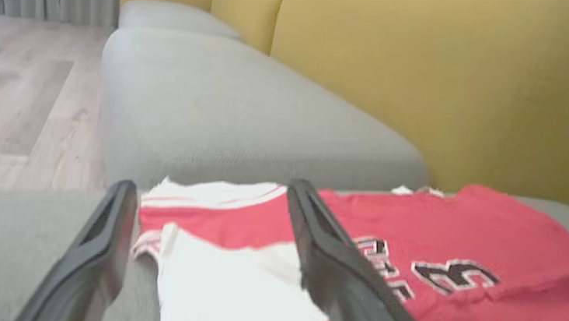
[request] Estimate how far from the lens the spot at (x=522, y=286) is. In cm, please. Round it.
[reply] 32
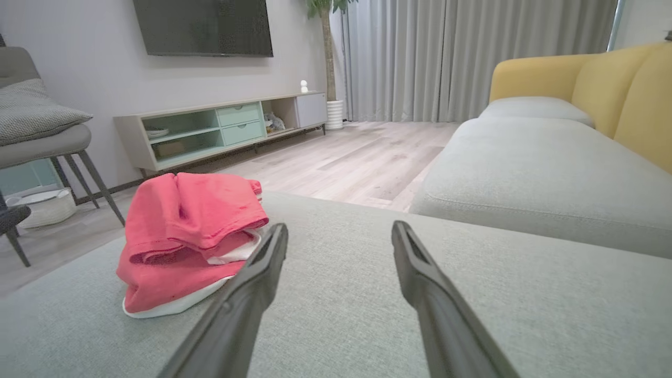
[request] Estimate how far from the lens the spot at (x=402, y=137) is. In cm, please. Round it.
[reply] 270
